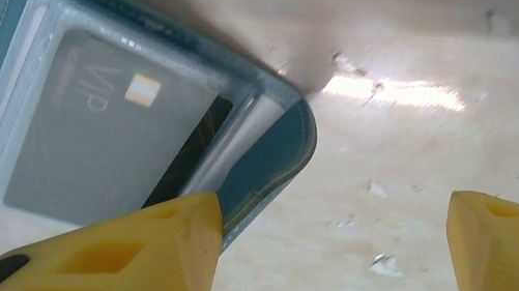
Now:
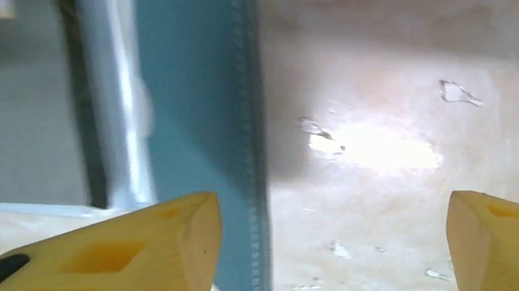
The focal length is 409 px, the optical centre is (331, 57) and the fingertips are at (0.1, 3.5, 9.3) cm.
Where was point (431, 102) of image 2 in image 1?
[475, 35]
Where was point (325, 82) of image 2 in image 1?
[359, 18]
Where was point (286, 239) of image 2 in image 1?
[321, 178]
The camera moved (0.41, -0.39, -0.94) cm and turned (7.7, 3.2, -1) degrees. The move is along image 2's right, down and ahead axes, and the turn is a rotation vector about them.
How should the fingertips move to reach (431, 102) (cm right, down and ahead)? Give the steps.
In image 1: (475, 35)
Lens distortion: small
Without the rotation = (475, 35) rotated by (-7.7, -3.2, 1) degrees = (450, 92)
Parallax in x = 450 - 431 = 19 px
Pixels from centre = 450 - 331 = 119 px
Depth = (focal length * move right - pixels from centre * move ahead) / parallax = (409 * 0.41 - 119 * (-0.94)) / 19 = (167.69 - (-111.86)) / 19 = 279.55 / 19 = 14.7 cm
Right of the camera = (x - centre x) * depth / focal length = (431 - 331) * 14.7 / 409 = 3.6 cm
Down from the camera = (y - centre y) * depth / focal length = (102 - 57) * 14.7 / 409 = 1.6 cm
From the fingertips = (right, down, depth) - fingertips = (3.6, 1.6, 14.7) - (0.1, 3.5, 9.3) = (3.5, -1.9, 5.4) cm
Between the fingers? no
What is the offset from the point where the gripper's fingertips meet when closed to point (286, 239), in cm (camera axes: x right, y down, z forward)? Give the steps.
In image 1: (321, 178)
Lens distortion: small
Without the rotation = (321, 178) rotated by (-7.7, -3.2, 1) degrees = (294, 241)
Parallax in x = 294 - 286 = 8 px, too small to triangulate
Depth: about 16.2 cm
Right of the camera = (x - centre x) * depth / focal length = (286 - 331) * 16.2 / 409 = -1.8 cm
Down from the camera = (y - centre y) * depth / focal length = (239 - 57) * 16.2 / 409 = 7.2 cm
From the fingertips = (right, down, depth) - fingertips = (-1.8, 7.2, 16.2) - (0.1, 3.5, 9.3) = (-1.9, 3.7, 6.9) cm
Between the fingers? no
